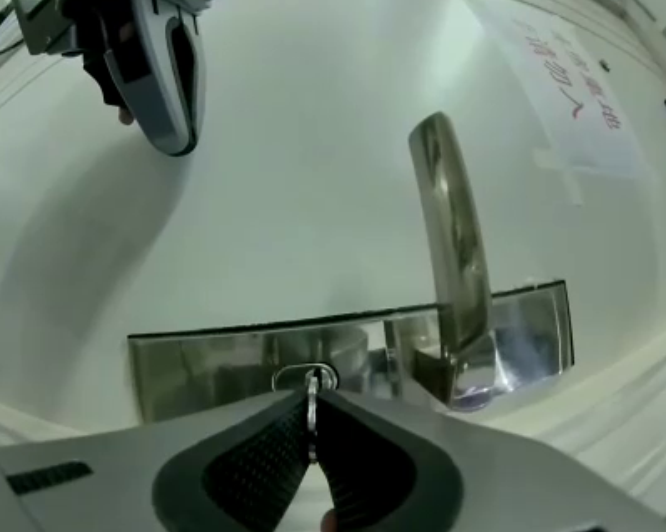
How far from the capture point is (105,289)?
0.513ft

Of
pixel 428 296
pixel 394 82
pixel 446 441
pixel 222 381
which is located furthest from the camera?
pixel 394 82

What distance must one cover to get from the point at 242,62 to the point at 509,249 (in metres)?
0.28

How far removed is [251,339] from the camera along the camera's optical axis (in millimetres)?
150

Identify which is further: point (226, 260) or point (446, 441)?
point (226, 260)

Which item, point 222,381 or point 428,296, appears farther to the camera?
point 428,296

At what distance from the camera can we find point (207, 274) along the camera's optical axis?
161 millimetres

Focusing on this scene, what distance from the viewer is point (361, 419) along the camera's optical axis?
79 mm

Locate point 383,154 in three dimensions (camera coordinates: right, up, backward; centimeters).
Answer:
(3.8, 8.4, -18.0)

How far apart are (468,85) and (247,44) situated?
0.21 meters

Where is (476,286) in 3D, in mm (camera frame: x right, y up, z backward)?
(57, -8, -93)

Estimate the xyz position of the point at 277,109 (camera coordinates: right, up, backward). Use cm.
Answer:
(-4.3, 12.8, -18.4)

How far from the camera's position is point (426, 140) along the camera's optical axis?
0.349 feet

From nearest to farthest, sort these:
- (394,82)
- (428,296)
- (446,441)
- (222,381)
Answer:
(446,441) < (222,381) < (428,296) < (394,82)

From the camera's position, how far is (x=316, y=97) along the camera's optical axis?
7.35 inches

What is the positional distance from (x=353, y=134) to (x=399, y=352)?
0.16 meters

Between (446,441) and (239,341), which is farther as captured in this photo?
(239,341)

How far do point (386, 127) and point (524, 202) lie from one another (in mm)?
127

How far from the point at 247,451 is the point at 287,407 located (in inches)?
1.00

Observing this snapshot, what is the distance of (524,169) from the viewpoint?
0.18 metres

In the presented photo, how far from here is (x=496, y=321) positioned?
15.6 cm

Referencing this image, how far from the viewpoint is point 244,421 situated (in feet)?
0.24
